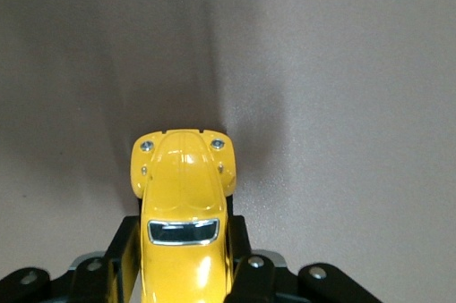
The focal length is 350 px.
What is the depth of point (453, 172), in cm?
16.7
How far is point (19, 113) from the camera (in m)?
0.160
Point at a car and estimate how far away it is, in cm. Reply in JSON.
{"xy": [184, 230], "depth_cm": 12.4}
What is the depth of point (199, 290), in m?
0.123
